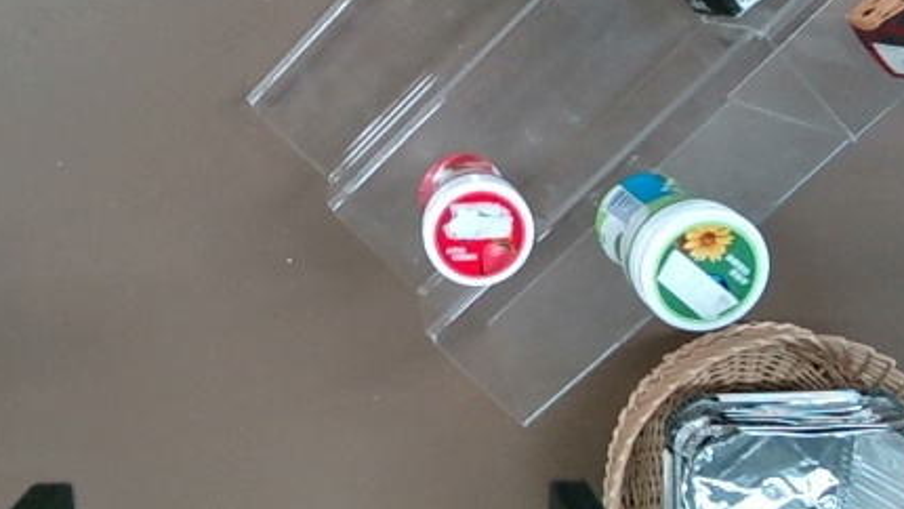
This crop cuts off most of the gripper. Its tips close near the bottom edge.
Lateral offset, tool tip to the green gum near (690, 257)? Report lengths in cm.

Close to 14.3 centimetres right.

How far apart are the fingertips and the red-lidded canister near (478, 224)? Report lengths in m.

0.254 metres in a straight line.

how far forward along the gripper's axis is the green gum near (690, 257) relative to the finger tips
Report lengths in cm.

18.4 centimetres ahead.

